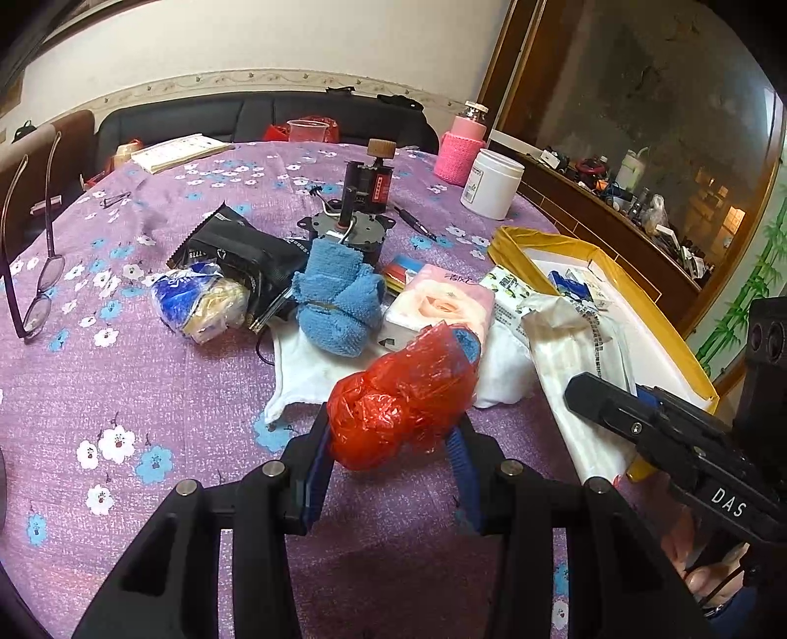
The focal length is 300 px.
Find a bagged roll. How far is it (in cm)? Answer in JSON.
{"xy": [197, 305], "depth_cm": 14.8}
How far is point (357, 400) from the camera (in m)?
0.098
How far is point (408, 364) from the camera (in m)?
0.100
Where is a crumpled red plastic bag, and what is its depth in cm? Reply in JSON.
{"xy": [404, 408], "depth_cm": 9.3}
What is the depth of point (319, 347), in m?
0.175
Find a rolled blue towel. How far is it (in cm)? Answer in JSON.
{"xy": [337, 300], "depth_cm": 14.7}
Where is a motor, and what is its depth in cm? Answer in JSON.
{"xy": [345, 221], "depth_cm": 20.0}
